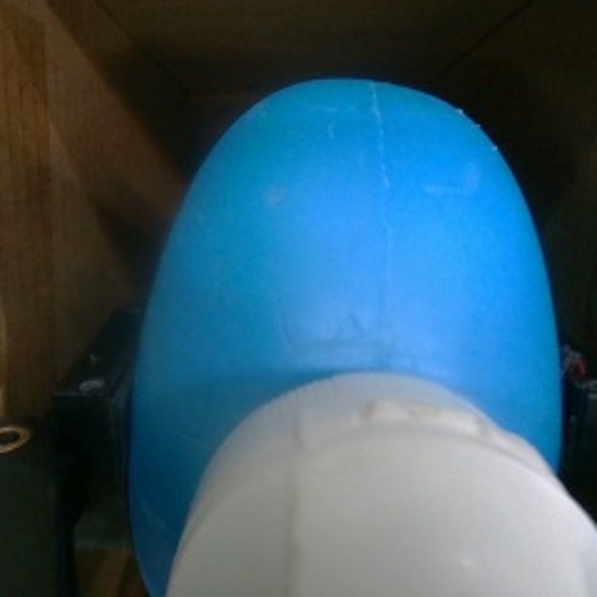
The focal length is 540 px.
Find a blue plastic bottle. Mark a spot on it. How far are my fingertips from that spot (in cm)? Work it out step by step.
Where the fingertips would meet: at (312, 334), depth ≈ 11.4 cm
Blue plastic bottle: at (351, 262), depth ≈ 7.2 cm
Forward = object depth - fingertip depth = 7.2 - 11.4 = -4.2 cm
Right of the fingertips ≈ 0.2 cm
Down from the fingertips ≈ -1.2 cm
Distance = sqrt(forward^2 + right^2 + down^2) = sqrt((-4.2)^2 + 0.2^2 + (-1.2)^2) = 4.4 cm
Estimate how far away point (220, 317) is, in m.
0.074
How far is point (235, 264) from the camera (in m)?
0.075
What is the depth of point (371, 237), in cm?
7.3
